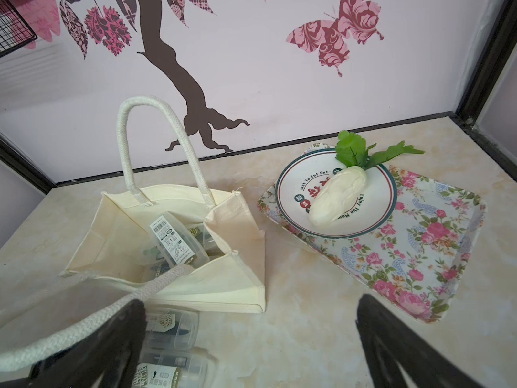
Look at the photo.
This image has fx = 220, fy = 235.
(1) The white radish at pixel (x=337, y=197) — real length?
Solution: About 125 millimeters
